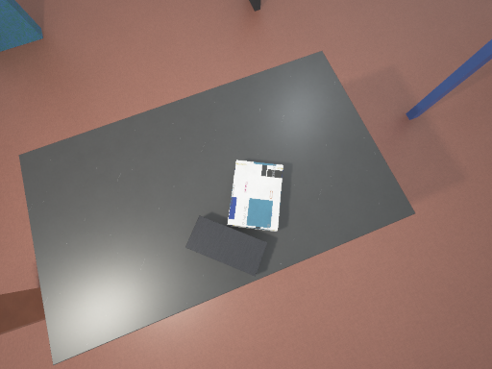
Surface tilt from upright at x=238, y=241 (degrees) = 90
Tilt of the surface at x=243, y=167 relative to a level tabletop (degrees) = 0
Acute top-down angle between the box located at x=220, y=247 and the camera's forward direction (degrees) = 66
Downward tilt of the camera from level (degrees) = 75
